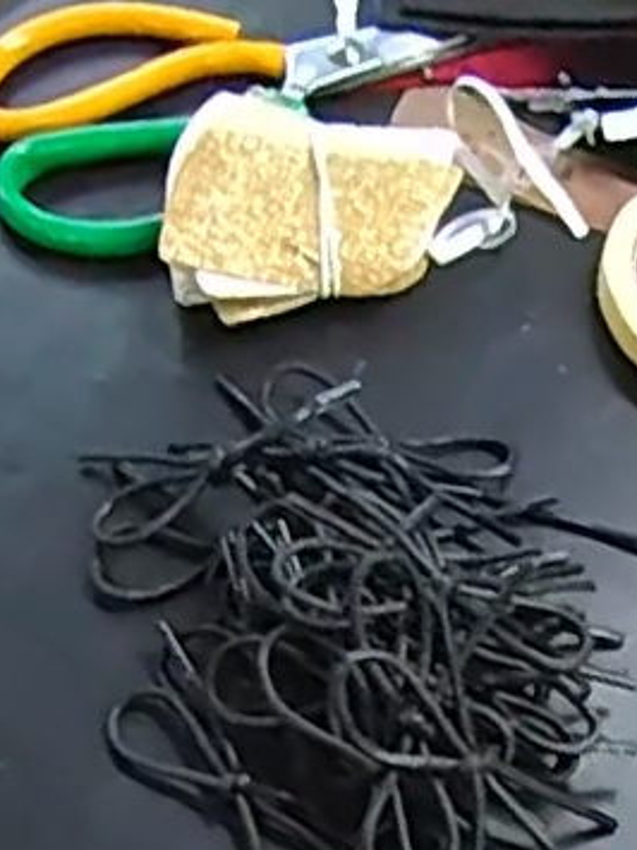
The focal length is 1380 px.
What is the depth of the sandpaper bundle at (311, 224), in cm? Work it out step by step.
Opposite edges: (164, 181), (462, 181)
Actual size ≈ 8.6 cm
Size in the image = 462 - 164 = 298 px
Distance from the camera = focal length × actual size / size in the image = 1380 × 8.6 / 298 = 39.8 cm
